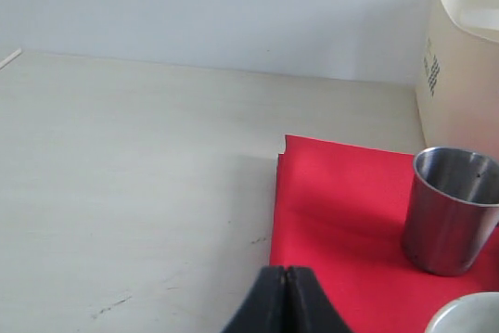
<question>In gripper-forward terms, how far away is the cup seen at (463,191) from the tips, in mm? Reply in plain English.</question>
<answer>Moving straight along its axis, the tool tip reaches the level of the cup seen at (463,191) after 246 millimeters.</answer>
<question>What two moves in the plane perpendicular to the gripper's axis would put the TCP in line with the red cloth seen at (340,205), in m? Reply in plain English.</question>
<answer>The sideways and vertical offset from the gripper's axis to the red cloth seen at (340,205) is 0.05 meters to the right and 0.09 meters down.</answer>
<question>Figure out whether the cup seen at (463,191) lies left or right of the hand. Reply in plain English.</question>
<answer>Aligning the TCP with the cup seen at (463,191) requires a shift to the right.</answer>
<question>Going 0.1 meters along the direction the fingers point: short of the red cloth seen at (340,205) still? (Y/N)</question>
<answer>Y</answer>
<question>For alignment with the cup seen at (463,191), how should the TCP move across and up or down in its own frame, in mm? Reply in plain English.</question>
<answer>To center the cup seen at (463,191) on the tool axis, the gripper moves 144 millimeters to the right and 70 millimeters down.</answer>
